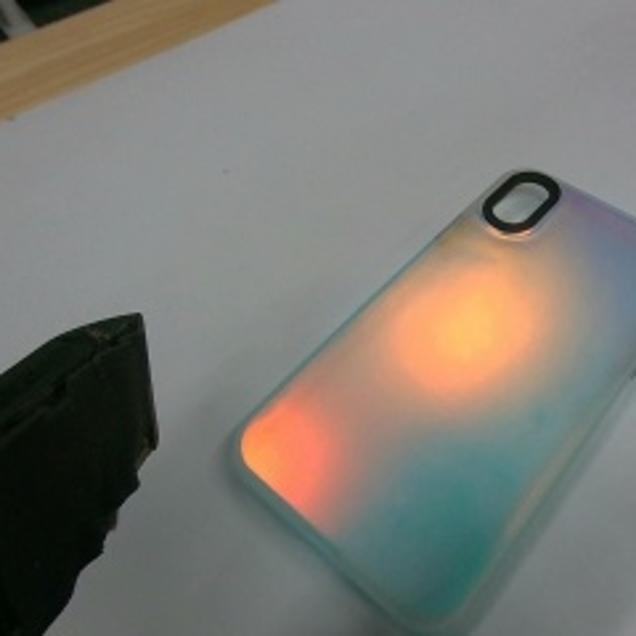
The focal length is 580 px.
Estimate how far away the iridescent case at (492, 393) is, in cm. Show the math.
Actual span ≈ 7.6 cm
Opposite edges: (372, 298), (571, 457)
Apparent span = √((571 − 372)² + (457 − 298)²) = 255 px
Depth = focal length × actual span ÷ apparent span = 580 × 7.6 ÷ 255 = 17.3 cm
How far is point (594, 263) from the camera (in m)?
0.195
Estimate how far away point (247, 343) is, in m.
0.179
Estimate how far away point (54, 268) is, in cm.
19.5
